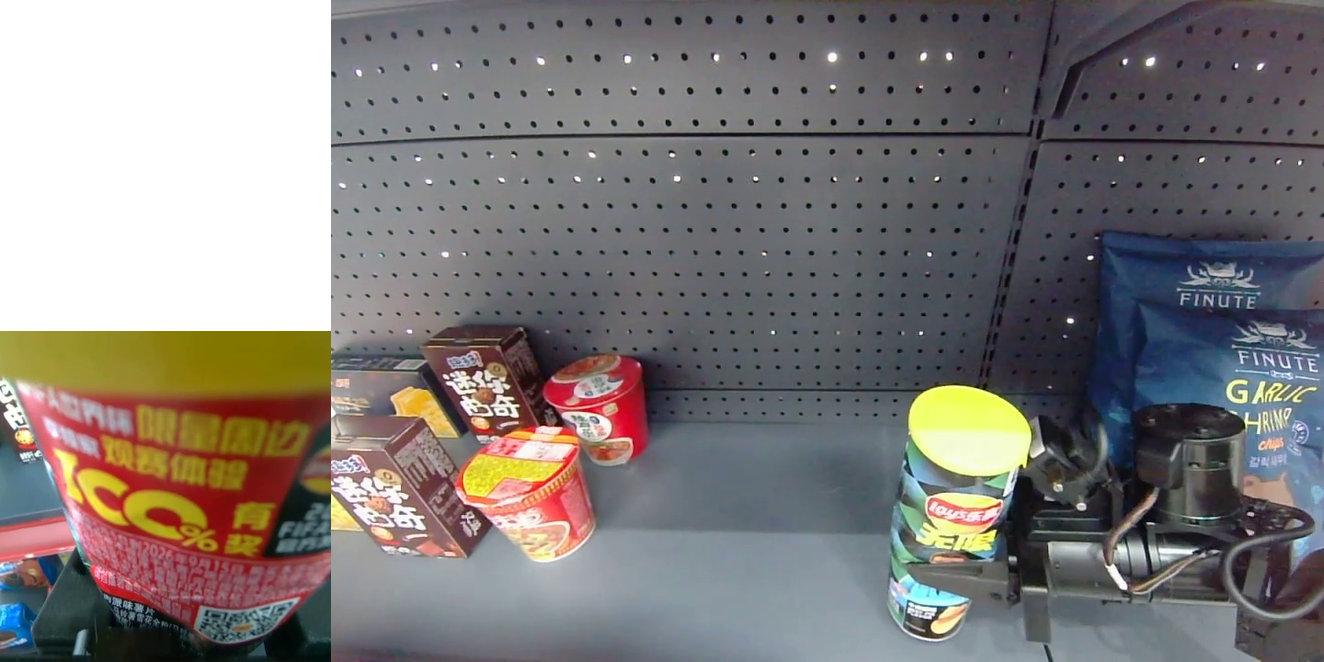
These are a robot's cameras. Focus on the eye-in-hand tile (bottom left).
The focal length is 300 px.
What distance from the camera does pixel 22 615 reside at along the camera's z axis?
0.599 m

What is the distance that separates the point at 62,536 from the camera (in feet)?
0.990

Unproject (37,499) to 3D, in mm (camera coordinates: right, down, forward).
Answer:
(-138, 3, 320)

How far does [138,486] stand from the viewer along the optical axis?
40mm

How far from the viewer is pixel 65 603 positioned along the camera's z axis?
73 millimetres

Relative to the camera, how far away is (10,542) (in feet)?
0.979

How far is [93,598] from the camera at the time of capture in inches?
2.91

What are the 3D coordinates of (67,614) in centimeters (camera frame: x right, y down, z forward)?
(-2.3, 2.8, 7.0)

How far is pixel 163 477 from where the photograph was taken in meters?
0.038

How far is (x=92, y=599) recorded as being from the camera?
2.90 inches

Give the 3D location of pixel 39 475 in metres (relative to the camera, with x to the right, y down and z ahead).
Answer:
(-0.145, -0.024, 0.344)

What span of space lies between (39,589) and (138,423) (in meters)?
0.762

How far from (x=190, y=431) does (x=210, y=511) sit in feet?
0.040

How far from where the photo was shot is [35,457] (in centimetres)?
35.5

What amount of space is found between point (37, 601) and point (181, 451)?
0.755 m
